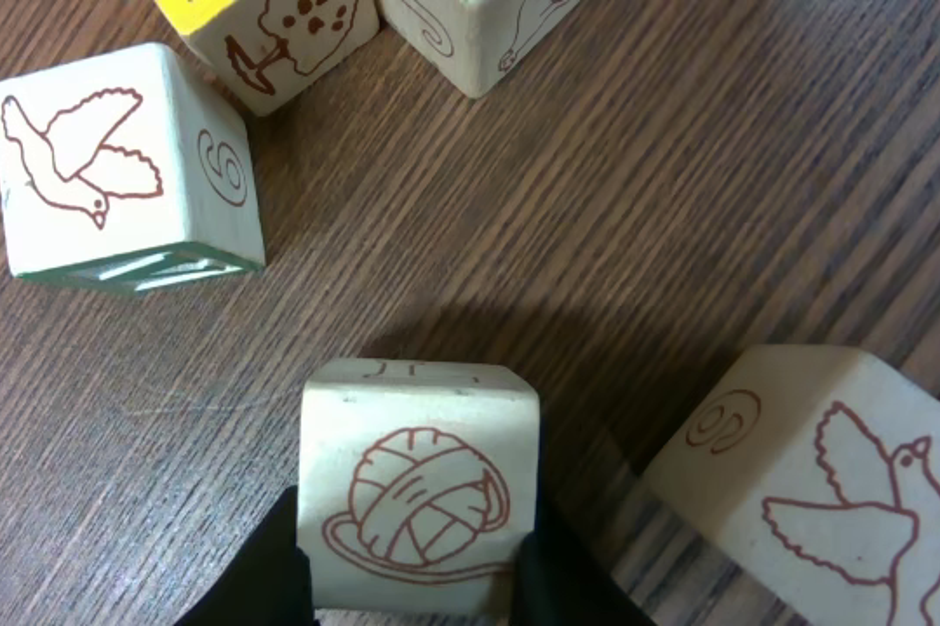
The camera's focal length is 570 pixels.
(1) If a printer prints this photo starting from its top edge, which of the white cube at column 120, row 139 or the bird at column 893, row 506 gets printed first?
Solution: the white cube
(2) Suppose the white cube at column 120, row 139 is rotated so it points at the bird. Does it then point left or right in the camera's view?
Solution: right
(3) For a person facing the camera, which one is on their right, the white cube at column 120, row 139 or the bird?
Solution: the white cube
